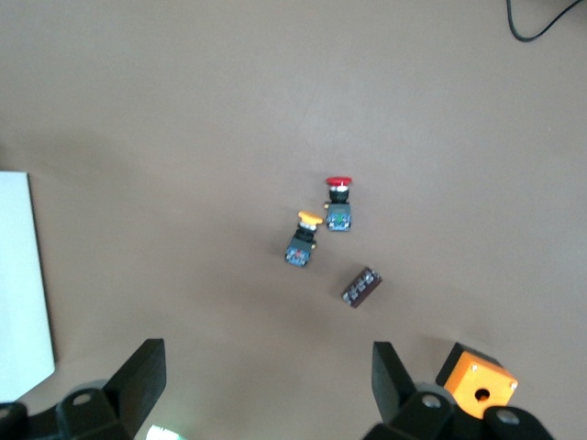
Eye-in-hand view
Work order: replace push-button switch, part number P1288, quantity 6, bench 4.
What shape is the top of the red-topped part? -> The red top is round, like a flat mushroom cap.
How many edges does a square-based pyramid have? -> A square-based pyramid has eight edges.
Check if the spot at column 111, row 370 is closer to camera than the button at column 300, row 246. -> Nope.
Between the spot at column 111, row 370 and the spot at column 196, row 81, what's the distance, in inches? Digits only. -> 20.3
Please estimate how far the button at column 300, row 246 lies from the spot at column 353, row 308. I need it in inches. Digits only. -> 5.4
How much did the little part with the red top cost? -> I can't tell its price from a photo.
distance camera the spot at column 196, row 81
I need it in inches. Digits only. -> 21.3
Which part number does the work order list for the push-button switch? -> The work order lists part number P1288.
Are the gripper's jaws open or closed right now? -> Open, with a wide gap
